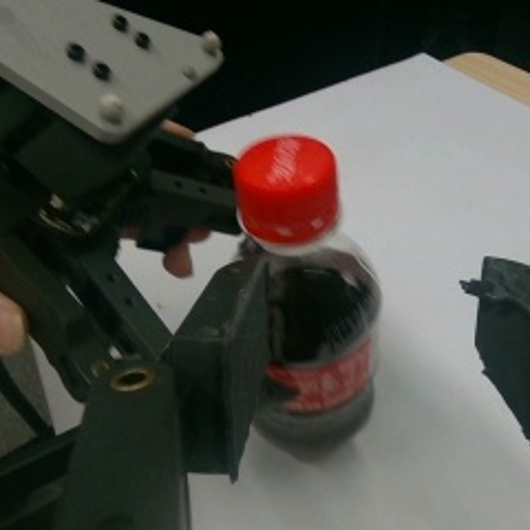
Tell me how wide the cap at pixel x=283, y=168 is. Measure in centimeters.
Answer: 2.9 centimeters
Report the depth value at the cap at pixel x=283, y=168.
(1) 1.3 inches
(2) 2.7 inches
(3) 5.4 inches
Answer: (3) 5.4 inches
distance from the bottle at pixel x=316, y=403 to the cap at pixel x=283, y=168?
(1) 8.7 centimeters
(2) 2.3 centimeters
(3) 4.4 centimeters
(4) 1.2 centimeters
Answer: (1) 8.7 centimeters
